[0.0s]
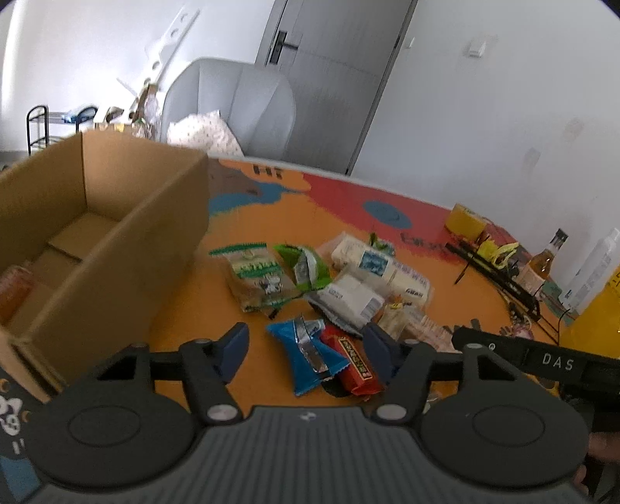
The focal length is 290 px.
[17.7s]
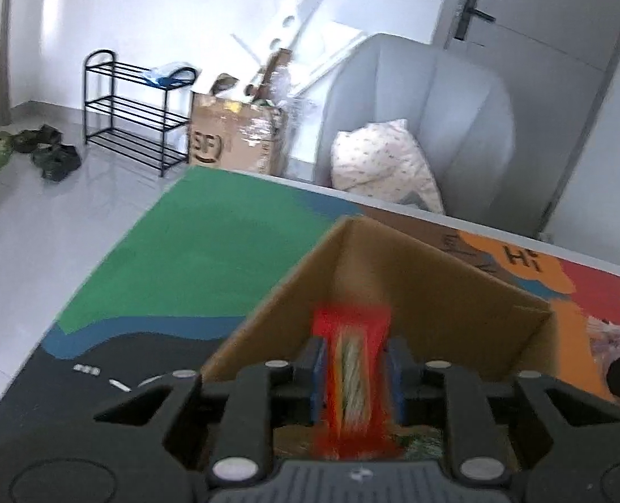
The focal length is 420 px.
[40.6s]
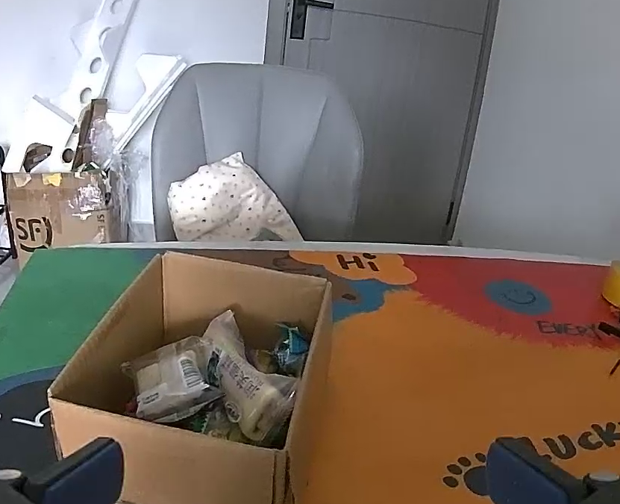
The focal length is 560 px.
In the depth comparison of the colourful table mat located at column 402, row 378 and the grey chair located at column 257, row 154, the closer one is the colourful table mat.
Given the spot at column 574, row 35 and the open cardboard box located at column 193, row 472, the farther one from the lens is the spot at column 574, row 35.
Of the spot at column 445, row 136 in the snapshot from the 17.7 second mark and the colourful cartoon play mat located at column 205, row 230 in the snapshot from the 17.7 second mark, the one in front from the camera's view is the colourful cartoon play mat located at column 205, row 230 in the snapshot from the 17.7 second mark.
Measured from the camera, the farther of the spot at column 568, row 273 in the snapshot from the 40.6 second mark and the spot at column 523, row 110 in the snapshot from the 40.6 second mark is the spot at column 523, row 110 in the snapshot from the 40.6 second mark.
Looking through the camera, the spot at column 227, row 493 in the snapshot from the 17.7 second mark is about 5.5 cm away.
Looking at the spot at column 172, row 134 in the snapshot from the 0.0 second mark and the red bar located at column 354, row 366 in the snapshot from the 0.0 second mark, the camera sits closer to the red bar located at column 354, row 366 in the snapshot from the 0.0 second mark.
